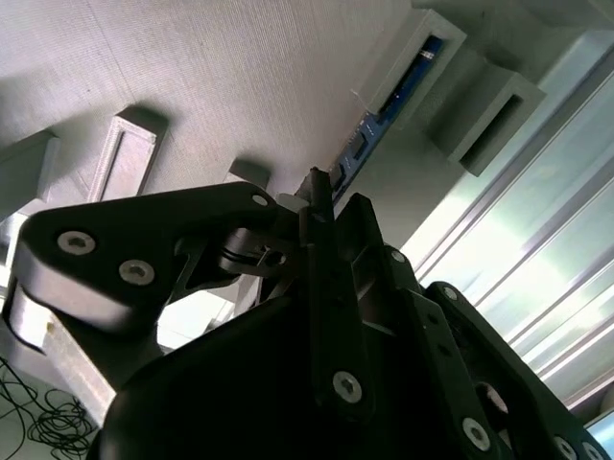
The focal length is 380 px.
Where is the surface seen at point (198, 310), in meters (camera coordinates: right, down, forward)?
(-0.061, 0.048, 0.215)

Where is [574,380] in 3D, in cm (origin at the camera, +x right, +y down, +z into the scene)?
(17.5, 10.1, 24.5)

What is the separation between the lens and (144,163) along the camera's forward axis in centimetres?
15.2

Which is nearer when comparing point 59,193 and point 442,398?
point 442,398

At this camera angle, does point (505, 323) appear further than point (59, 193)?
Yes

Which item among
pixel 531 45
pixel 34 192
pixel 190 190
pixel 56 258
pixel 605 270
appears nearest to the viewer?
pixel 56 258

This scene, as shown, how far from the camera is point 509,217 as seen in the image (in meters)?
0.183

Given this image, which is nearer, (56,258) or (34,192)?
(56,258)

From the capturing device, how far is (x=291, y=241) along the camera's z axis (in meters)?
0.113

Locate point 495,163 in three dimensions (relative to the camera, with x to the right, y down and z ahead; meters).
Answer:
(0.085, -0.028, 0.169)

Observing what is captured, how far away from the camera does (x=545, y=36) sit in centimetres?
13.9

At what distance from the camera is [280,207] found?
12.2cm

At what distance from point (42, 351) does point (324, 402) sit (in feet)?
0.186

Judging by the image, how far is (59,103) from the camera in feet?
0.491

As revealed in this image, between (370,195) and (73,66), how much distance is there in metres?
0.130

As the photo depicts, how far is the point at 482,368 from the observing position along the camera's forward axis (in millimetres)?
100

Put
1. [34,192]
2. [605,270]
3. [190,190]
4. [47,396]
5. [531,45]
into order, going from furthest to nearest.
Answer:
[47,396]
[605,270]
[34,192]
[531,45]
[190,190]

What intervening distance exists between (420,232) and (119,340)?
15.0cm

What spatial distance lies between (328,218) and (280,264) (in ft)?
0.074

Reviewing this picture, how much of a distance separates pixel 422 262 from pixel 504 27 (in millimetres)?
109

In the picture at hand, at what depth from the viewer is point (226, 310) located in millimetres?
216

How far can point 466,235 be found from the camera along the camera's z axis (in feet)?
0.618

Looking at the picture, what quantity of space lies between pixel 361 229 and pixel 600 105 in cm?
11.6
